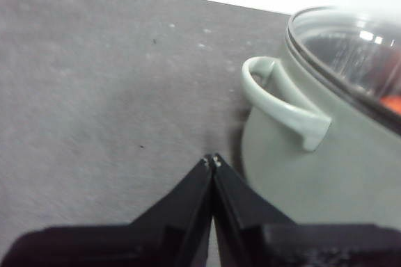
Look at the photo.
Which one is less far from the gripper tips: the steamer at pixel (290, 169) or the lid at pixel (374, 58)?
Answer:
The steamer is nearest.
